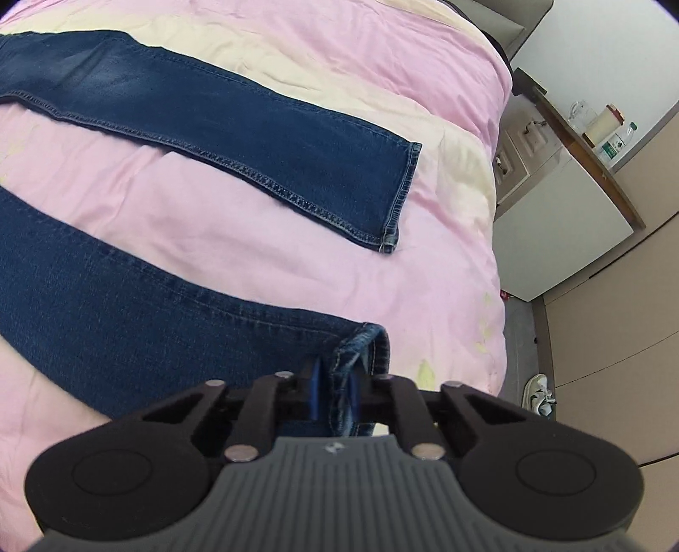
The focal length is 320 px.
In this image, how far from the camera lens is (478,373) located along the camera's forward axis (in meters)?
0.266

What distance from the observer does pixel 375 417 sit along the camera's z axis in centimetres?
9.0

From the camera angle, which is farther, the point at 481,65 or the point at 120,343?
the point at 481,65

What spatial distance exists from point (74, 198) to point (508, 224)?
119.5 cm

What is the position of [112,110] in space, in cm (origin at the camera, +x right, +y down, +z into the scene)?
(-26.3, -20.4, 25.8)

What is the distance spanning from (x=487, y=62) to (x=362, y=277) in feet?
2.216

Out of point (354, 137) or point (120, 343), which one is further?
point (354, 137)

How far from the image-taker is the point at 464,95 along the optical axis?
1.681ft

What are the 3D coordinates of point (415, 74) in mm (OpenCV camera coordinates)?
(146, -401, 498)

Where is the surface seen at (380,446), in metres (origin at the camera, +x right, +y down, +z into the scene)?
(0.009, 0.032, 0.058)

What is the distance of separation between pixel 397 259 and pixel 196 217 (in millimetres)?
189

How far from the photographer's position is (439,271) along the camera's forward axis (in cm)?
32.0

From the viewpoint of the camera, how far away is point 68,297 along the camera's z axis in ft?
0.532

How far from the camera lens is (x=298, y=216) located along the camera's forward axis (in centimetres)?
28.5

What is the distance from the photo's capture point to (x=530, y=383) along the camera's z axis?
3.818 ft

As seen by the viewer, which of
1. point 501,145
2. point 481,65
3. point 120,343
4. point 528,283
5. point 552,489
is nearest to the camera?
point 552,489

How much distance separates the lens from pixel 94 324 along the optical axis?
0.544 feet

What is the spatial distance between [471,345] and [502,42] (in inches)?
41.20

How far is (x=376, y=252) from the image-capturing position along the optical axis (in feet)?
0.994

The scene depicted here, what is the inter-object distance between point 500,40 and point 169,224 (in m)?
1.117

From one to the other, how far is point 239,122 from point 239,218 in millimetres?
142

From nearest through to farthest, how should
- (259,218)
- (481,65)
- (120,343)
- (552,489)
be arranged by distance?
(552,489) < (120,343) < (259,218) < (481,65)

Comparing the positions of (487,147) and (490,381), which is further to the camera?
(487,147)
